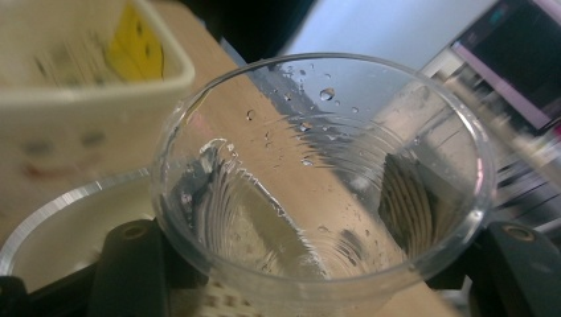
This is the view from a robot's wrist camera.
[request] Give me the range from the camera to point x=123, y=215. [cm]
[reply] 25.3 cm
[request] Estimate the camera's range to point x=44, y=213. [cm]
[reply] 21.0 cm
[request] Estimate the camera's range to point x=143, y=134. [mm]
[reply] 203 mm
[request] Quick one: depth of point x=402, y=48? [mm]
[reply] 1606 mm
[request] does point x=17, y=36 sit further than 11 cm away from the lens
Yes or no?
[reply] Yes
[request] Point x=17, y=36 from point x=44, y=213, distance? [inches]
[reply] 5.8 in
